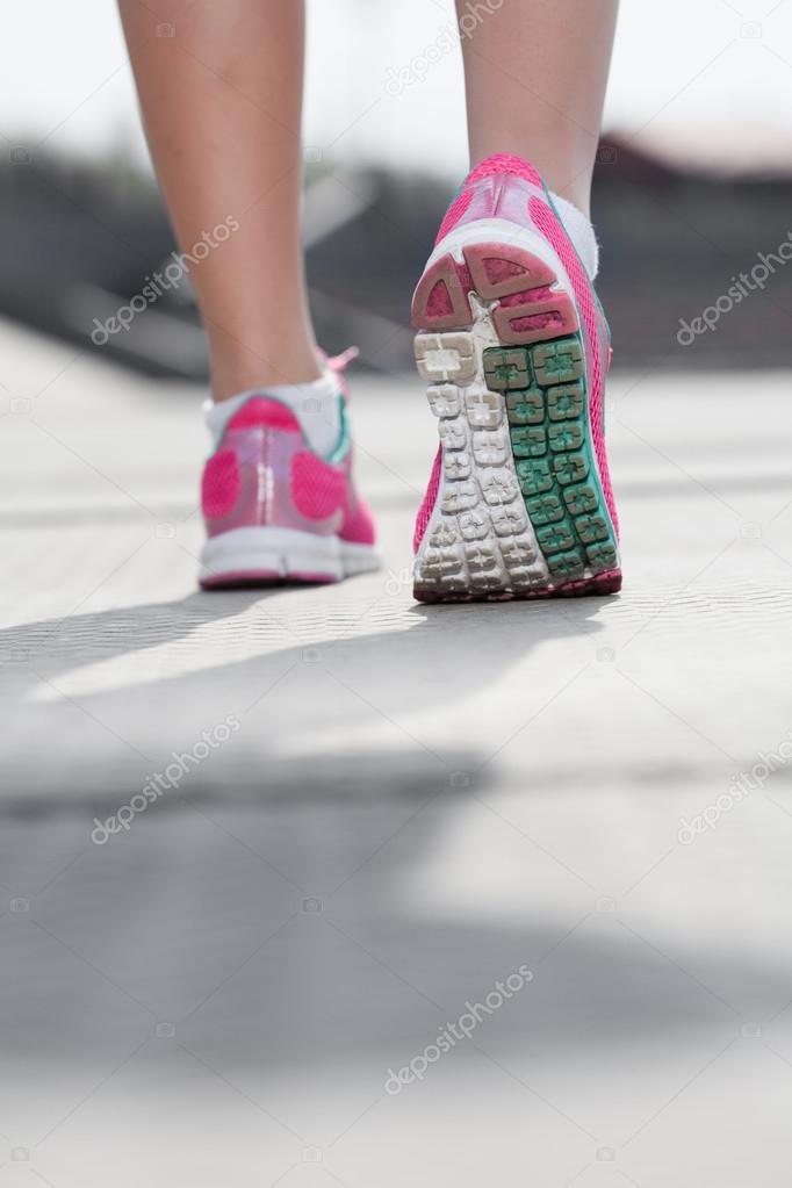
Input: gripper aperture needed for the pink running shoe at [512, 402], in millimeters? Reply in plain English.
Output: Edge to edge, the pink running shoe at [512, 402] spans 78 mm.
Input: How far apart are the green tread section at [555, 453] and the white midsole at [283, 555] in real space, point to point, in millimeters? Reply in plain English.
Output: As the crow flies, the green tread section at [555, 453] to the white midsole at [283, 555] is 221 mm.
